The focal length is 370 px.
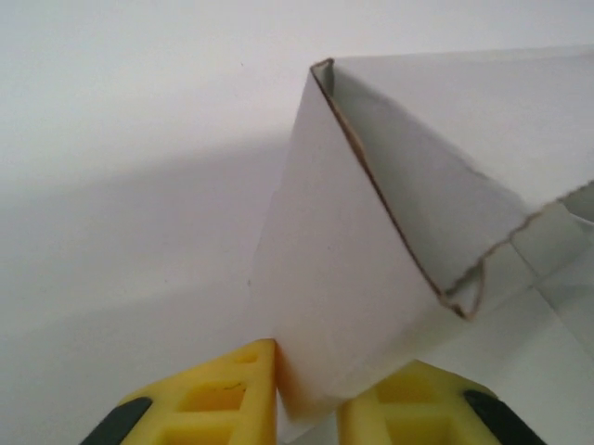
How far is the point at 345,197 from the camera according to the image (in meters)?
0.063

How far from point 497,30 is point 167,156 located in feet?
1.076

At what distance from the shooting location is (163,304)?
14.3cm

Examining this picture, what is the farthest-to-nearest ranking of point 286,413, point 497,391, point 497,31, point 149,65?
1. point 497,31
2. point 149,65
3. point 497,391
4. point 286,413

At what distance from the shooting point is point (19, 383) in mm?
120

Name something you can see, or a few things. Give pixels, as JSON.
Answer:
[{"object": "paper box", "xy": [371, 232]}]

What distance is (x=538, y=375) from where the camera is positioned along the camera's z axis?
0.162 m

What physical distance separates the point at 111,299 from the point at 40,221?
4.7cm

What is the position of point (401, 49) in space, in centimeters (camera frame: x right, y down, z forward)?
(8.2, -13.3, 27.8)

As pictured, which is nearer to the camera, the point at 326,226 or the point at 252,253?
the point at 326,226

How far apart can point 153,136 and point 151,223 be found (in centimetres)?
5.1

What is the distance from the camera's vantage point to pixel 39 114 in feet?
0.578

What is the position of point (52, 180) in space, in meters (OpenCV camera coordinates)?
(-0.107, -0.019, 0.160)

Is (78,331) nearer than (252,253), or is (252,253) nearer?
(78,331)

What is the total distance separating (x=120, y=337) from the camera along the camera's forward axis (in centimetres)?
13.3

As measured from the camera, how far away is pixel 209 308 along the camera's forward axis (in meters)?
0.146

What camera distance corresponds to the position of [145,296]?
0.143 m

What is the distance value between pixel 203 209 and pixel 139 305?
51 mm
